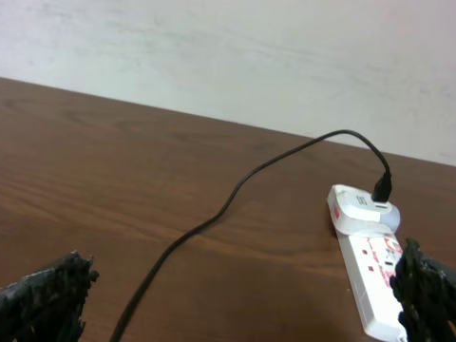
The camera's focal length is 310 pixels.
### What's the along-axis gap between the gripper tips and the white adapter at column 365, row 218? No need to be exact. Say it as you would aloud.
Twenty-one centimetres

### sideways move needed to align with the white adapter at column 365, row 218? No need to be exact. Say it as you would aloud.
Right by fourteen centimetres

